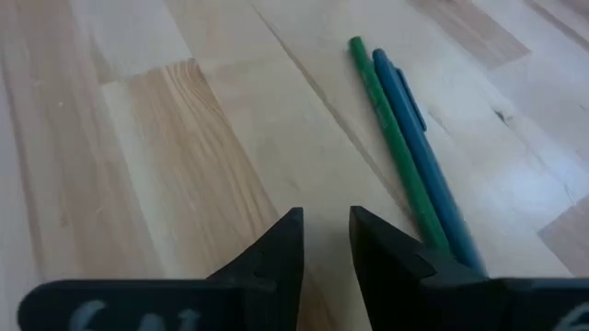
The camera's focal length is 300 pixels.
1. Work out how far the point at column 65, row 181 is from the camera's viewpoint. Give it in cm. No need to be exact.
Roughly 11 centimeters from the viewpoint.
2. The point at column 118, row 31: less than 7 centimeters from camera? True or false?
false
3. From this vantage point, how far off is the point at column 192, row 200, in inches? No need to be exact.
About 4 inches from the camera.
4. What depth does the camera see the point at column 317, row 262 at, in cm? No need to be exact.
I'd say 11 centimeters.
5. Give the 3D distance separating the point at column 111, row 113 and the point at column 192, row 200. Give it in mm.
About 56 millimeters.
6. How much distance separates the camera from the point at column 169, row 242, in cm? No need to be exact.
About 10 centimeters.
